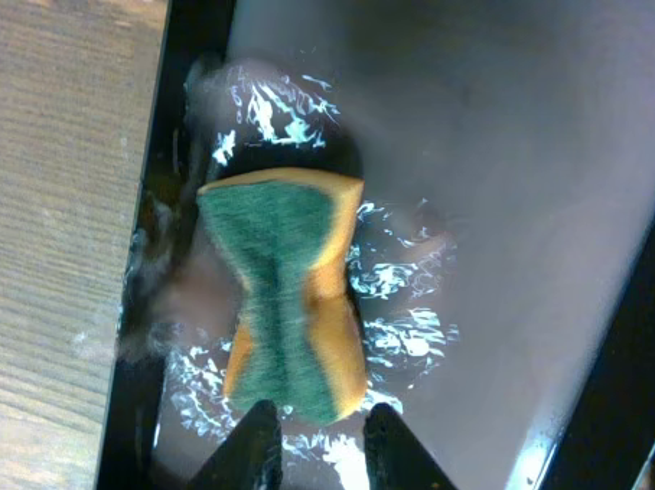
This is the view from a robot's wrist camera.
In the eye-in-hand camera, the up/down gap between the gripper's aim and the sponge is 2.2 centimeters up.
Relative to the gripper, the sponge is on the left.
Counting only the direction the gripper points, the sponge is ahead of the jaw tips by 6.6 centimeters.
